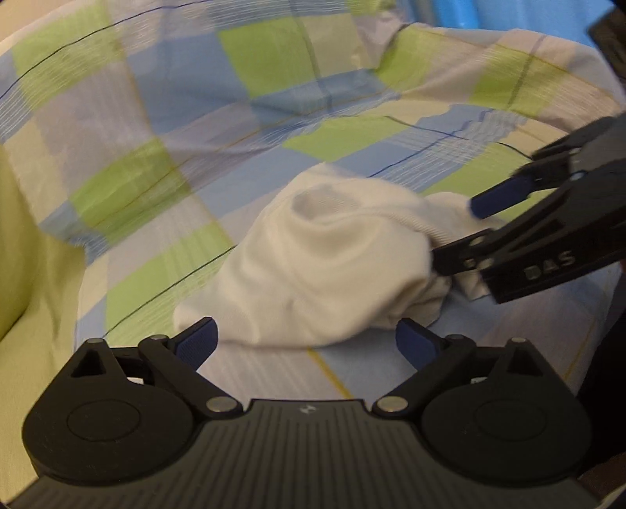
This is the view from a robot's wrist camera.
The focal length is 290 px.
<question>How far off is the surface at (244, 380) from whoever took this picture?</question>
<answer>Approximately 0.172 m.</answer>
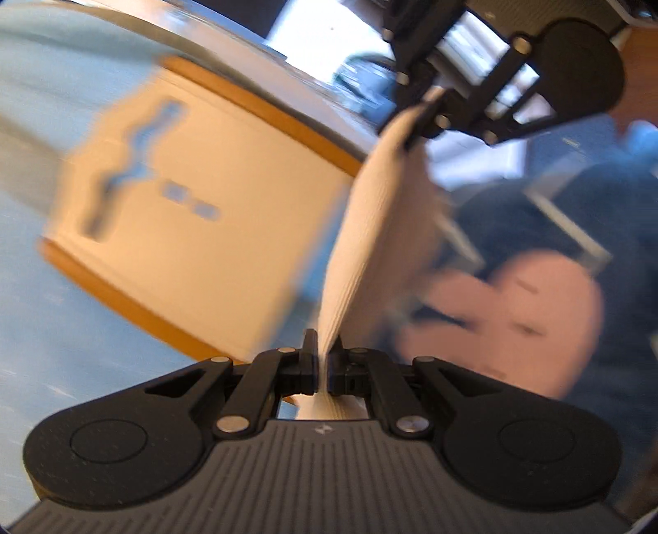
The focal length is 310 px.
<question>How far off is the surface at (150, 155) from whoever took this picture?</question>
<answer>Approximately 0.309 m.</answer>
